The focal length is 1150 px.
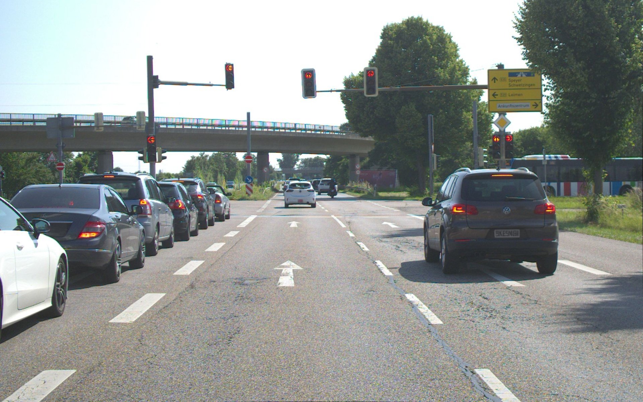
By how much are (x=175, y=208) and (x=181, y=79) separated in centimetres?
2648

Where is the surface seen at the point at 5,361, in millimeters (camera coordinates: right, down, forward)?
(-2579, 1345, 9424)

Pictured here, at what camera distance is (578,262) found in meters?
20.5

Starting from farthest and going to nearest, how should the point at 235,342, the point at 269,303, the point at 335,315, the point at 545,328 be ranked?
the point at 269,303 → the point at 335,315 → the point at 545,328 → the point at 235,342

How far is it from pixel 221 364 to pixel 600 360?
3.20 metres

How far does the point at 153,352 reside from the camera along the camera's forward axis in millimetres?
9974

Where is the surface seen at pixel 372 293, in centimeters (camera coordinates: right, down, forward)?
(70, 126, 1500)

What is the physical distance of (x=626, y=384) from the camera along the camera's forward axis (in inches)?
334

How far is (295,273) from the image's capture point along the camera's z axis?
18.3 m

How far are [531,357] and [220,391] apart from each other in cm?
290

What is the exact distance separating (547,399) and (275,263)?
12456mm

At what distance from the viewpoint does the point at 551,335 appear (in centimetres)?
1114

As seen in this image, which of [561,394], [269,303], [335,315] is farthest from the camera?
[269,303]

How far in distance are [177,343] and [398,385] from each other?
9.30 ft

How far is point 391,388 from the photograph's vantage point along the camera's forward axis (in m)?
8.29

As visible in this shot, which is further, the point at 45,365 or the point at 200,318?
the point at 200,318

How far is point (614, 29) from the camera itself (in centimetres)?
3790

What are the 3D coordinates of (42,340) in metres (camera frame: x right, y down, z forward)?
(-2.58, 1.33, 10.71)

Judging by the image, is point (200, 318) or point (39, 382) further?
point (200, 318)

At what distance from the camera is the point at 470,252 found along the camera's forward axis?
56.3ft

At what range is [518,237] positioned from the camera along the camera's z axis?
17035 mm

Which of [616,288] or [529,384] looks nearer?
[529,384]

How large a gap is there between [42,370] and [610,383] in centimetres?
437
